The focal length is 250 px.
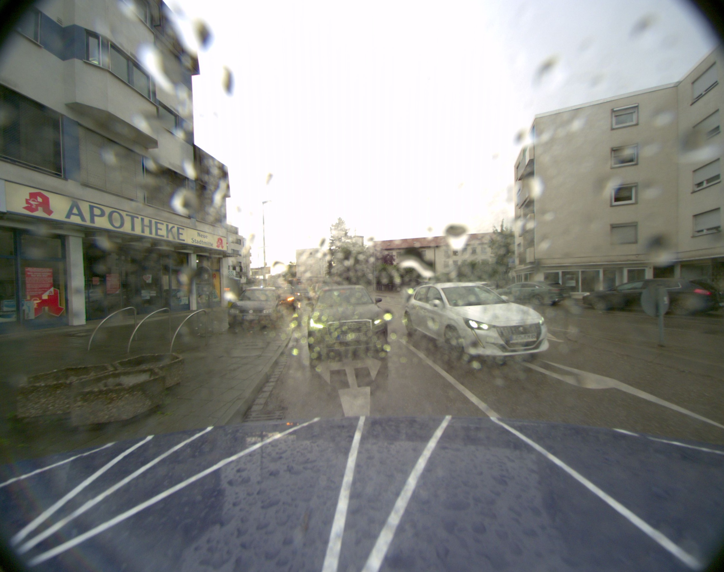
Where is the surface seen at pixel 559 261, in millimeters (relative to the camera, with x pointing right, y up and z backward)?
(15212, 2106, -19742)

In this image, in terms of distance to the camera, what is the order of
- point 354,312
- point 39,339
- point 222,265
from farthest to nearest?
1. point 222,265
2. point 39,339
3. point 354,312

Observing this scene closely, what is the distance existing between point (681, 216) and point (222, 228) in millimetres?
29852

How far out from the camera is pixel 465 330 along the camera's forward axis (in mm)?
4573

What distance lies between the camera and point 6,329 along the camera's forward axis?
23.5ft

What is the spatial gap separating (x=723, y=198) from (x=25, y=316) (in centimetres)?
3129

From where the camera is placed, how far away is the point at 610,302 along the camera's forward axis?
39.4ft

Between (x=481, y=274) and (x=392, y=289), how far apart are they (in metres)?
13.3

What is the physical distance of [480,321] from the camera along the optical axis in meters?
4.65

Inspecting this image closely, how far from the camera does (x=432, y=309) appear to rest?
5495 millimetres

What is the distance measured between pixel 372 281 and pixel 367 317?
132 feet

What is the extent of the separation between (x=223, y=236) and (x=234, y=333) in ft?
31.9

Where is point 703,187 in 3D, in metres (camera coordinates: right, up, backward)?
(20.67, 6.18, -15.47)

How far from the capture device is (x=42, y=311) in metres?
8.04

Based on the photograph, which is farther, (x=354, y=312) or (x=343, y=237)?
(x=343, y=237)

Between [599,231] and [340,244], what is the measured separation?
50121 millimetres

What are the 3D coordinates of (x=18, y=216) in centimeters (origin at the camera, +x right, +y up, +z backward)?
(-975, 204, -720)

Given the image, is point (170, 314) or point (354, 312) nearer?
point (354, 312)

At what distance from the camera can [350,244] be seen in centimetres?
4644

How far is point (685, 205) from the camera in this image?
16492 millimetres

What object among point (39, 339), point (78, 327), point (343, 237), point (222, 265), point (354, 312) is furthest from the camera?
point (343, 237)

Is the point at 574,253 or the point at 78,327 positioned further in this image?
the point at 574,253

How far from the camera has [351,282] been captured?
51518mm
